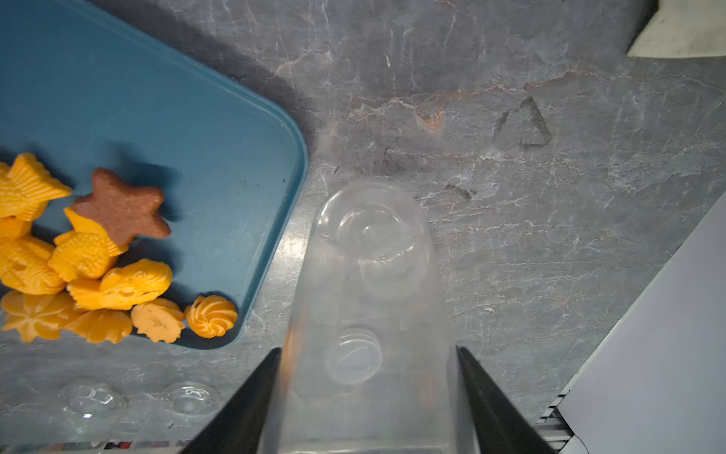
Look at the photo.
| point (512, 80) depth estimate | 0.180 m |
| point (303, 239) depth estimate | 0.213 m |
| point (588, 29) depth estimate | 0.171 m |
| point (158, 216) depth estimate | 0.179 m |
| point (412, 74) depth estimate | 0.170 m |
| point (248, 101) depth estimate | 0.162 m |
